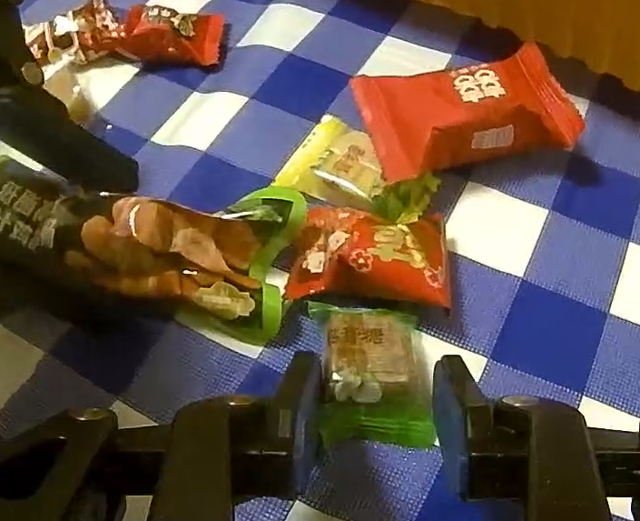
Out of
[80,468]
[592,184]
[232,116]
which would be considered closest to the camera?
[80,468]

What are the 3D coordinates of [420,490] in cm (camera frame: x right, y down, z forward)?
(2.4, 5.7, 15.9)

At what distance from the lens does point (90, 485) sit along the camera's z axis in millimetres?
81

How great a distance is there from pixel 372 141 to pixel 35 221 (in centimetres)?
10.6

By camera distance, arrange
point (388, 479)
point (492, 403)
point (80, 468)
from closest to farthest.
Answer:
point (80, 468), point (492, 403), point (388, 479)

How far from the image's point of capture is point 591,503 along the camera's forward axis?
0.226 feet

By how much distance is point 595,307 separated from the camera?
18.6cm

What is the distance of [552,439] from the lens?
0.280 feet

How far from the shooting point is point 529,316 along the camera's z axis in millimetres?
186

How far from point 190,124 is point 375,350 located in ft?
0.394

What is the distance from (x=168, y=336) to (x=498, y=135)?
11.5 cm

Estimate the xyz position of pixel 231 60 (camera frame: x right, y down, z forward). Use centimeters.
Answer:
(-3.6, -7.7, 25.6)

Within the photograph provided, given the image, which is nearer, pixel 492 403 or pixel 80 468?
pixel 80 468

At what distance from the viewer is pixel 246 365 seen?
7.15 inches

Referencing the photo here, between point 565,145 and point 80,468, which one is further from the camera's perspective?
point 565,145

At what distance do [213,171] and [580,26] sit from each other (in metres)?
0.141

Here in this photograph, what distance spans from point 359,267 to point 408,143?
0.047m

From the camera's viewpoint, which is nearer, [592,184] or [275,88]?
[592,184]

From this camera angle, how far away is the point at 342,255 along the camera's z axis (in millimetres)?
179

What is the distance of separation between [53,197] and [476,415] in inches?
5.70

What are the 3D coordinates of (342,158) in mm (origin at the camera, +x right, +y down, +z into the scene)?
(7, -31, 206)

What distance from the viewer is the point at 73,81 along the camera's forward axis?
241 mm

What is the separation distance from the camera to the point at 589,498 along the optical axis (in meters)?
0.070
